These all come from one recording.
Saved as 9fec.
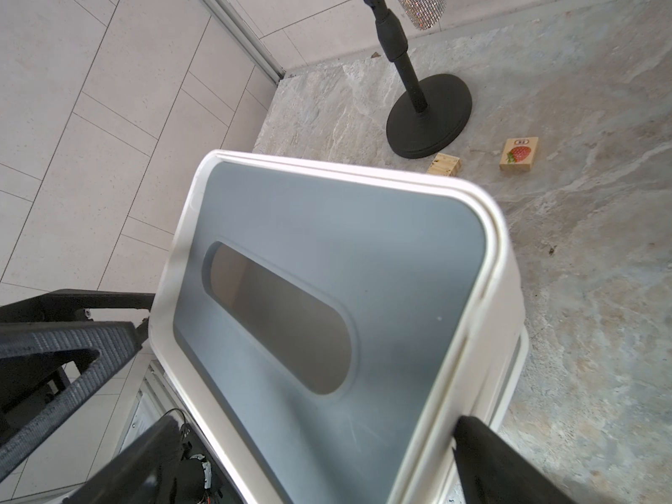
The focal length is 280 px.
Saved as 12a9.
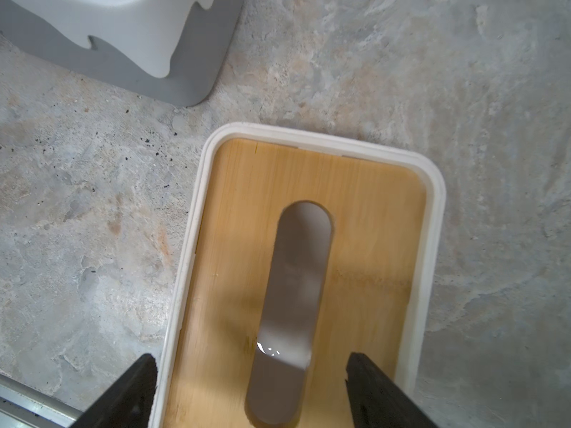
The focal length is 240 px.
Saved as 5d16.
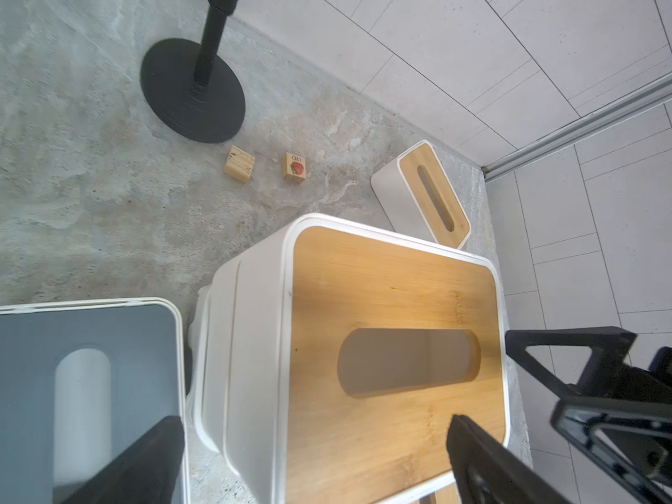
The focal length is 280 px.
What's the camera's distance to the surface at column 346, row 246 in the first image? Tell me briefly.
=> 11.9cm, roughly.
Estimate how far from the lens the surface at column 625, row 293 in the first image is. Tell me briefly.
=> About 26.3cm.
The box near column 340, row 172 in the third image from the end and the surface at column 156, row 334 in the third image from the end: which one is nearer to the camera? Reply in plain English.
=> The box near column 340, row 172 in the third image from the end, I think.
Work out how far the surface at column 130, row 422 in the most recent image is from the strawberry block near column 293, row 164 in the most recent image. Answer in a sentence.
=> The distance is about 30.1cm.
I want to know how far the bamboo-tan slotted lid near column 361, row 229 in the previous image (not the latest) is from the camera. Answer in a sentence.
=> It's 13.5cm away.
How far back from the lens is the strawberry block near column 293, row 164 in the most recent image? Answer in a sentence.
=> The camera is 37.3cm from the strawberry block near column 293, row 164 in the most recent image.
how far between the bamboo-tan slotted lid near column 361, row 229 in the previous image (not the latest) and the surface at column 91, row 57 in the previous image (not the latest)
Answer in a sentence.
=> It's about 19.5cm.
